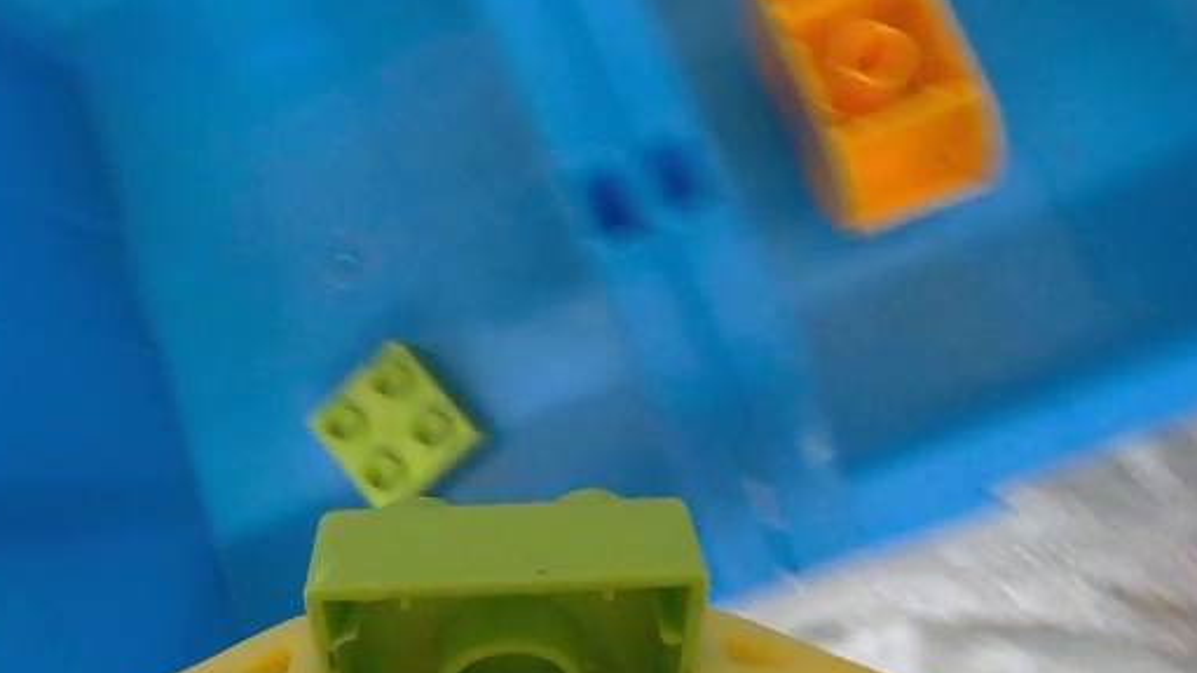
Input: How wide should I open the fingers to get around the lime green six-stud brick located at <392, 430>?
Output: Edge to edge, the lime green six-stud brick located at <392, 430> spans 3.2 centimeters.
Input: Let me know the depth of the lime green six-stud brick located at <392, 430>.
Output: Judging by eye, the lime green six-stud brick located at <392, 430> is 22.6 centimeters from the camera.
